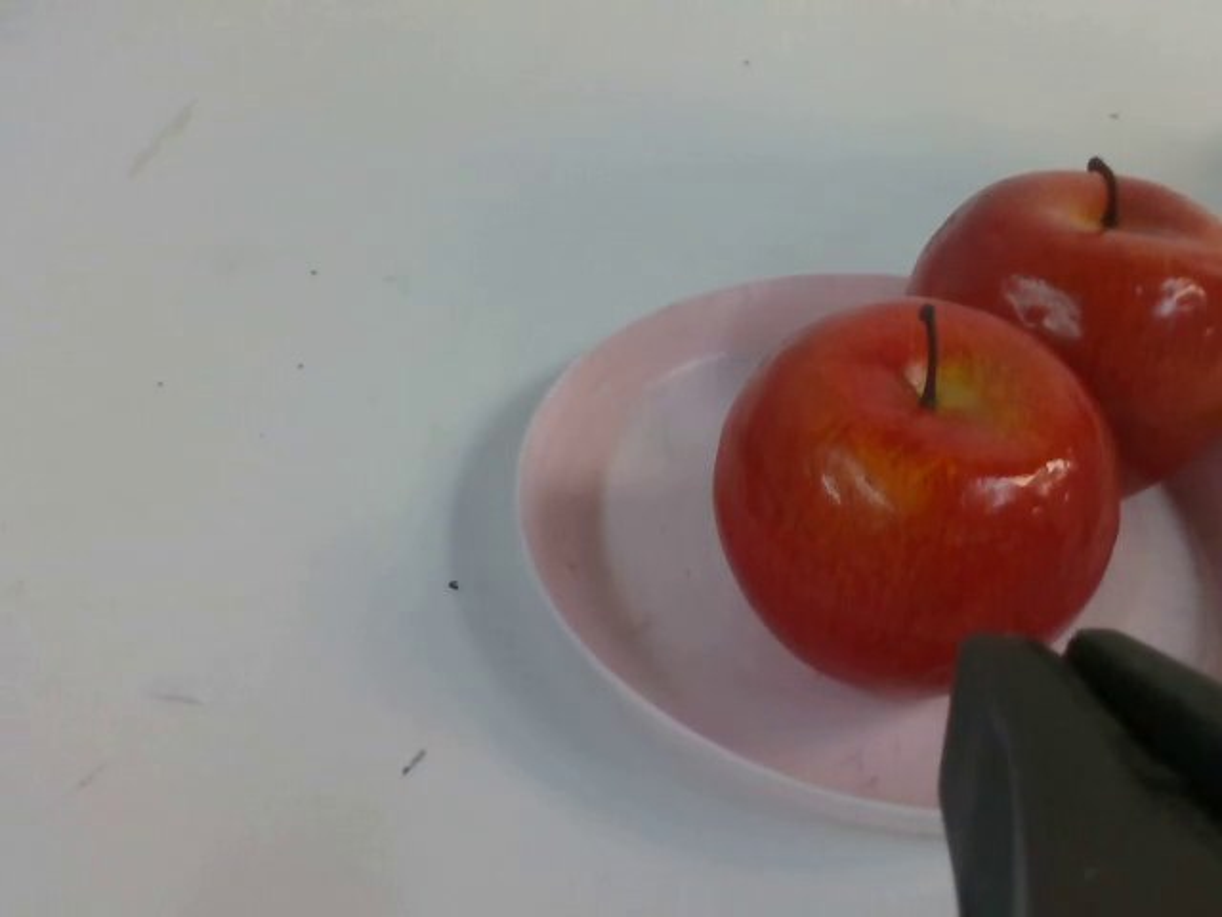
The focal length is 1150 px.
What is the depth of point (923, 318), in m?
0.226
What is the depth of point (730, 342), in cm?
33.5
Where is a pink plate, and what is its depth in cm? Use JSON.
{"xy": [638, 583], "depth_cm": 27.6}
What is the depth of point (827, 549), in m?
0.207
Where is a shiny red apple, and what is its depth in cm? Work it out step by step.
Location: (919, 491)
Edges: (731, 568), (1096, 408)
Apparent size = sqrt((1096 - 731)**2 + (568 - 408)**2) = 399 px
True size ~ 7.5 cm
Distance from the camera = focal length * true size / apparent size = 1150 * 7.5 / 399 = 21.6 cm
